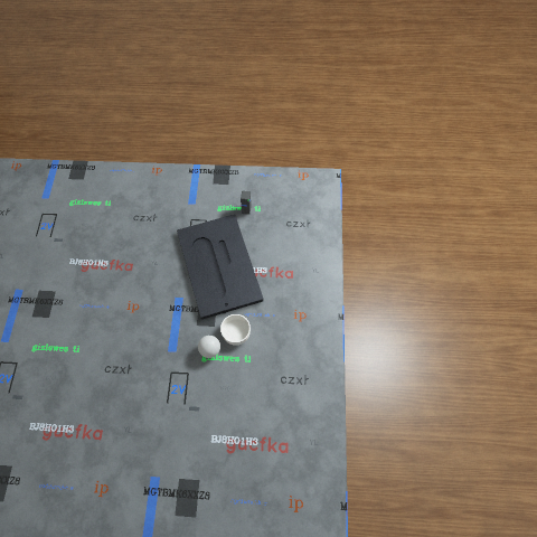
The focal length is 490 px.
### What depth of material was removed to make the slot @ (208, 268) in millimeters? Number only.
5

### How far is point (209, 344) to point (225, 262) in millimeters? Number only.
178

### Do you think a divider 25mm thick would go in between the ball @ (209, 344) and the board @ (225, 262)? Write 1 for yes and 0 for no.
1

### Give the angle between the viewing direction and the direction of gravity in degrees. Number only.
25

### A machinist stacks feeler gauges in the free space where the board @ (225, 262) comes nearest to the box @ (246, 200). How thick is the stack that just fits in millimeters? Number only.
15

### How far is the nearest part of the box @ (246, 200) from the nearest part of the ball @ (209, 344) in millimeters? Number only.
273

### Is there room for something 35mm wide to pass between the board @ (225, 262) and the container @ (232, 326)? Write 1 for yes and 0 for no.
0

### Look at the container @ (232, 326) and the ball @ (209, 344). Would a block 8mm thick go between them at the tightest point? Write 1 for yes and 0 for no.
1

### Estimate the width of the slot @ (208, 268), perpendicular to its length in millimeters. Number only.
40

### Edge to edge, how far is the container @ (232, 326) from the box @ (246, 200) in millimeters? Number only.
226

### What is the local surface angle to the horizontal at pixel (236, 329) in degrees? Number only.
0

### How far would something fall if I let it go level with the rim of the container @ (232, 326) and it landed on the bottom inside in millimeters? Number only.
21

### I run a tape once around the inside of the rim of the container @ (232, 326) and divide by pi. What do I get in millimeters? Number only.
50

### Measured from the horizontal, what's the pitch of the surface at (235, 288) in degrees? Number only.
0

